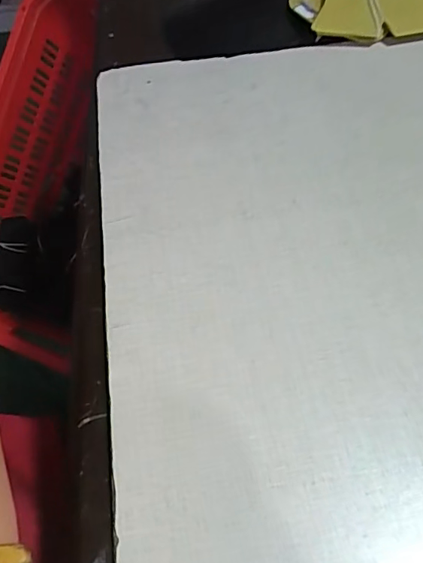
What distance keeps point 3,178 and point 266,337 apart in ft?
2.278

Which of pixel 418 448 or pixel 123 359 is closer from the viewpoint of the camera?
pixel 418 448

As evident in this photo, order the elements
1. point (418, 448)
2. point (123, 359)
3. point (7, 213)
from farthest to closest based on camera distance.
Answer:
point (7, 213)
point (123, 359)
point (418, 448)

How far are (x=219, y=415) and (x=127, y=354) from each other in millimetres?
61

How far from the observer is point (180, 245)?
318mm

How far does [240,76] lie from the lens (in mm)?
408

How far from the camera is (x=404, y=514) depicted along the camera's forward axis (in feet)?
0.752

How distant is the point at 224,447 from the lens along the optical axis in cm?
24.8

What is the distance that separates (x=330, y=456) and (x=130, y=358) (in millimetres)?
115

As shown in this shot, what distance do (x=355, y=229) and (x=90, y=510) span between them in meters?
0.224

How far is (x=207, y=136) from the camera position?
0.373 metres

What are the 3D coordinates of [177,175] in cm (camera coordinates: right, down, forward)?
(-2.4, -7.5, 35.3)

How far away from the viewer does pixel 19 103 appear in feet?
2.604

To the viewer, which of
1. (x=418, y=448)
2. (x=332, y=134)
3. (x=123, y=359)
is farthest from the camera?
(x=332, y=134)

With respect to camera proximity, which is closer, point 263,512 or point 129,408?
point 263,512

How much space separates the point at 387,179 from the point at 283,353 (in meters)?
0.153

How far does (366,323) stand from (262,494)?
11.0cm

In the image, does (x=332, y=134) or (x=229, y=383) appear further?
(x=332, y=134)

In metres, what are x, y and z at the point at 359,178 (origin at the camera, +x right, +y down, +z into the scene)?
(0.102, -0.072, 0.349)

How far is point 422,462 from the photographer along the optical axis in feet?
0.794

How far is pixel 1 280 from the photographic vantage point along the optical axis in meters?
0.852

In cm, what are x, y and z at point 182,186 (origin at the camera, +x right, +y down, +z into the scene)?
(-2.0, -6.6, 34.7)

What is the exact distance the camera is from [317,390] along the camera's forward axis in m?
0.263
